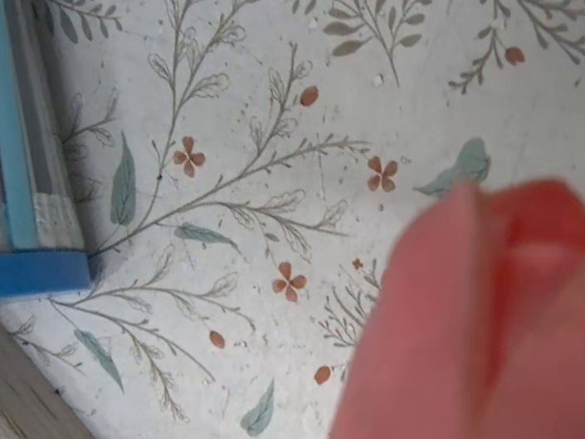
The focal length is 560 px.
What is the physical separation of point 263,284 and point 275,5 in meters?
0.094

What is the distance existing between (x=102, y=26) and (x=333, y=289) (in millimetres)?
138

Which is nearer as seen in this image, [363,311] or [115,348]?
[363,311]

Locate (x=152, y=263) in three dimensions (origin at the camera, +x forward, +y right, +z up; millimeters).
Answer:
(261, -55, -19)

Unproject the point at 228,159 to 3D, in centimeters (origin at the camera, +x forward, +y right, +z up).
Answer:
(23.7, -2.1, 2.0)

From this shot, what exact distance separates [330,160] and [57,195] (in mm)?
112

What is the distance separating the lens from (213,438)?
24.6 centimetres

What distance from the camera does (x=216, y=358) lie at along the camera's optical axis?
0.244m

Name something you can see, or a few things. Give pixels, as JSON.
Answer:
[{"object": "coral tulip", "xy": [501, 438]}]

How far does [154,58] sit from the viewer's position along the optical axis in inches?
10.03

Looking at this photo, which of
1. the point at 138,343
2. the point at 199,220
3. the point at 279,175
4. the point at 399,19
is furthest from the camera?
the point at 138,343

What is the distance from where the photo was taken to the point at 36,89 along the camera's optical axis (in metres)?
0.261

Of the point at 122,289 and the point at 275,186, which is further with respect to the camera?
the point at 122,289

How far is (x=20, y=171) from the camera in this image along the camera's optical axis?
245mm

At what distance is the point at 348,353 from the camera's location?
0.691 feet

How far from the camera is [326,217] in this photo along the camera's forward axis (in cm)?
21.5

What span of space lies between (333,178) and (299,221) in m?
0.021

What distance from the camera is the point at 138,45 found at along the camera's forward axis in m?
0.259
